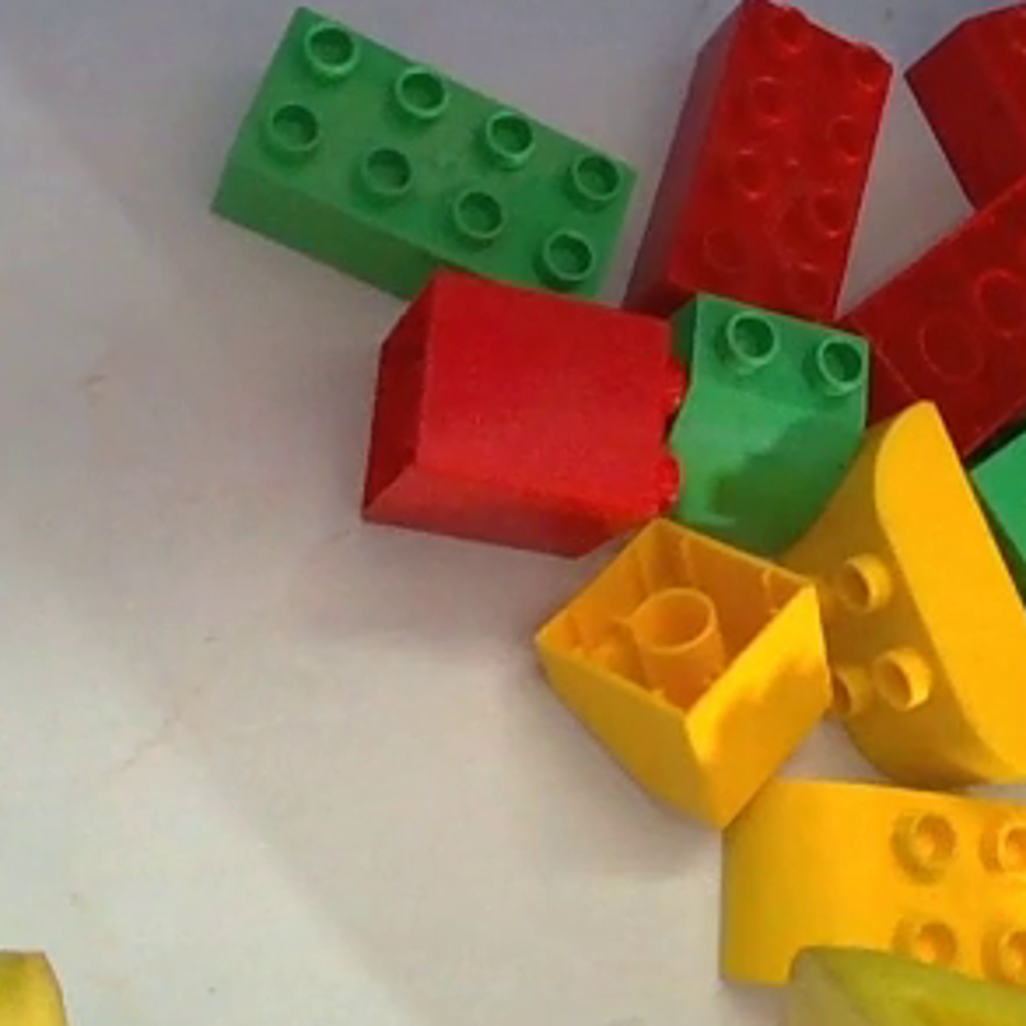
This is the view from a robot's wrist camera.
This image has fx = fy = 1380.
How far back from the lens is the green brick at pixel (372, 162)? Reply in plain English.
The z-distance from the camera to the green brick at pixel (372, 162) is 22 centimetres.
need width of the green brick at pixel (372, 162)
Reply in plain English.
The physical width of the green brick at pixel (372, 162) comes out to 4 centimetres.
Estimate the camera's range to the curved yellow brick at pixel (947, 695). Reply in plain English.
The distance between the lens and the curved yellow brick at pixel (947, 695) is 21 centimetres.
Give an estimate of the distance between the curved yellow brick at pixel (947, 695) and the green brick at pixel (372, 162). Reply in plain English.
The Euclidean distance from the curved yellow brick at pixel (947, 695) to the green brick at pixel (372, 162) measures 12 centimetres.
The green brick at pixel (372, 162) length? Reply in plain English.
Along its longest axis, the green brick at pixel (372, 162) measures 6 centimetres.
